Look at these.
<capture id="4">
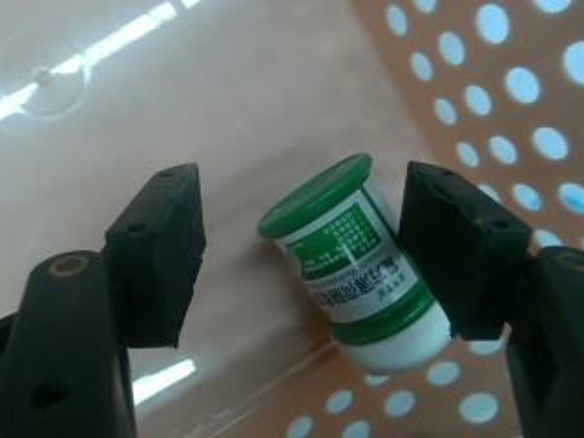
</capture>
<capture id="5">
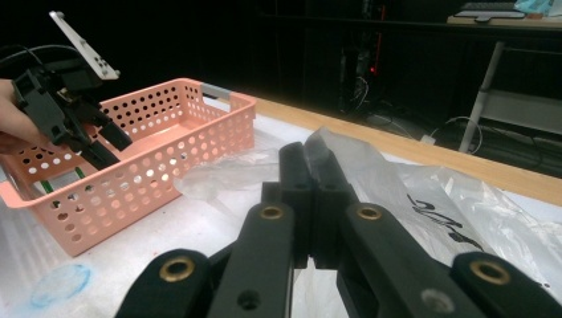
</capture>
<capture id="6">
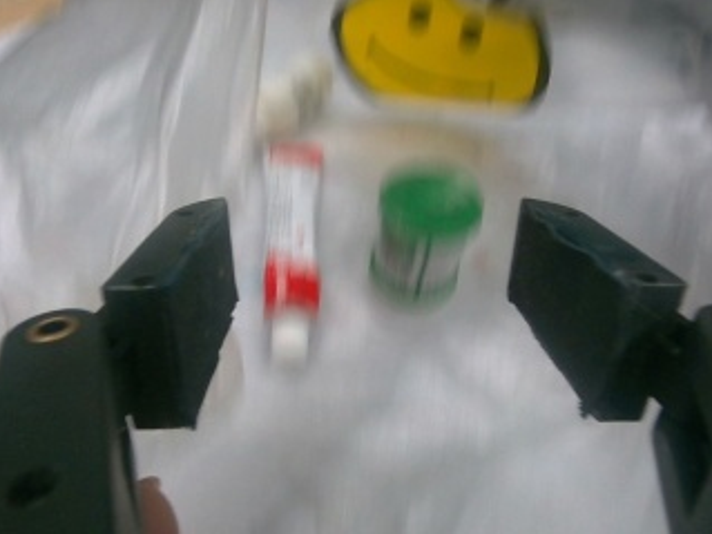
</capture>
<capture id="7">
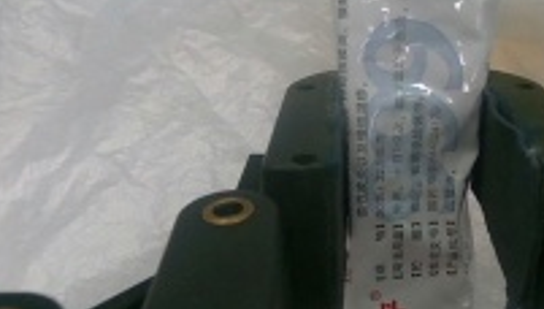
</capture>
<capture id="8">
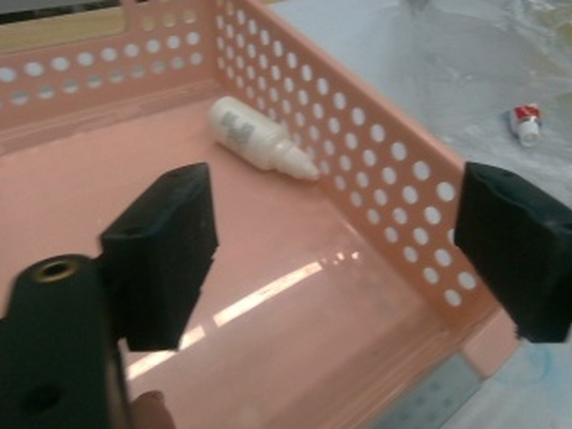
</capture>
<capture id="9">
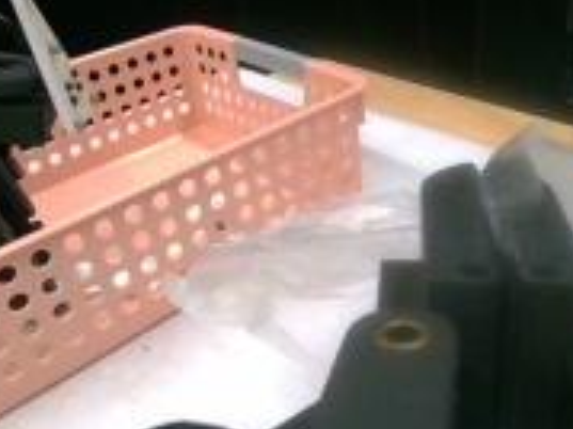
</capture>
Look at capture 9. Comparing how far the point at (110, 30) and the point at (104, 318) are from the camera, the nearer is the point at (104, 318).
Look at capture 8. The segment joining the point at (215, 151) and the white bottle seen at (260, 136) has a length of 44 millimeters.
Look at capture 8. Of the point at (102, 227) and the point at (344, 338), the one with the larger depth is the point at (102, 227).
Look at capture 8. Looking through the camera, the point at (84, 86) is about 274 millimeters away.
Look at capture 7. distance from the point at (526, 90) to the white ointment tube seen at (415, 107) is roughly 22 millimeters
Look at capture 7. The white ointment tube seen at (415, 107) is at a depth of 89 millimeters.
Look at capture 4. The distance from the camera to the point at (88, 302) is 62 millimeters.
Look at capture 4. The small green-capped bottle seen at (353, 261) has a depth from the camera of 101 millimeters.
